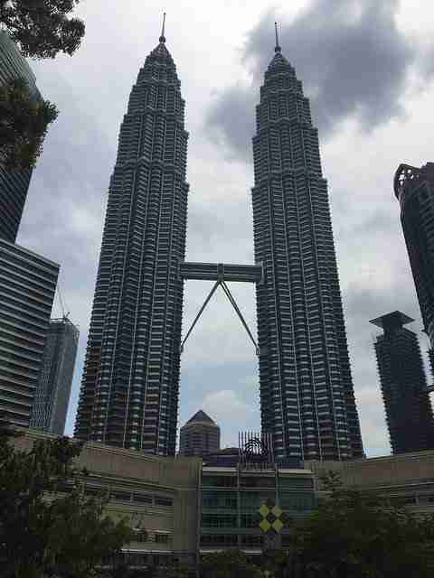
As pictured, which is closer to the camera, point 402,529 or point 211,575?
point 402,529

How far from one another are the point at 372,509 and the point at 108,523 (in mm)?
14358

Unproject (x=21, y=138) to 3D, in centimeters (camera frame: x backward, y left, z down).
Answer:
(-2050, 872, -670)

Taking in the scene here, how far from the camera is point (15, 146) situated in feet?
67.5

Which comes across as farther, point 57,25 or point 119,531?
point 119,531

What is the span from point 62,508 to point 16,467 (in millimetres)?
2850

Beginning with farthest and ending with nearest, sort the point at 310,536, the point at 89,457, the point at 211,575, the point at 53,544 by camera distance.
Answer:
the point at 89,457 → the point at 211,575 → the point at 310,536 → the point at 53,544

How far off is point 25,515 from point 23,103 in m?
17.6

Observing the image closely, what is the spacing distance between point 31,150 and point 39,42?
539 cm

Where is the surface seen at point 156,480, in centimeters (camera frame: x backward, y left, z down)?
(-7956, 1039, 3321)

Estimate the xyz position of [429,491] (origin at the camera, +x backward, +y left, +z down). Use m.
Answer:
(-73.44, -33.97, 32.38)

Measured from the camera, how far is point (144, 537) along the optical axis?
35.5m

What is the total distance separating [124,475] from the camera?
7475 centimetres

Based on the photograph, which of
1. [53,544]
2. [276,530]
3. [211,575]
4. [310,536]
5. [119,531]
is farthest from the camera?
[211,575]

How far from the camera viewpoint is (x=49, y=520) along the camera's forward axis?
62.9 ft

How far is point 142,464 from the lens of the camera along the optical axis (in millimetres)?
78625

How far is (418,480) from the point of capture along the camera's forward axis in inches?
2948

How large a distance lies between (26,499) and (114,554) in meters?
11.4

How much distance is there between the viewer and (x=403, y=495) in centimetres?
7538

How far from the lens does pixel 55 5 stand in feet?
69.5

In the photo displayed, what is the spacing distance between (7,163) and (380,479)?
260 feet

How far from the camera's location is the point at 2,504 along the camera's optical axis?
19906 millimetres

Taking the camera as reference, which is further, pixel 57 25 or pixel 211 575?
pixel 211 575
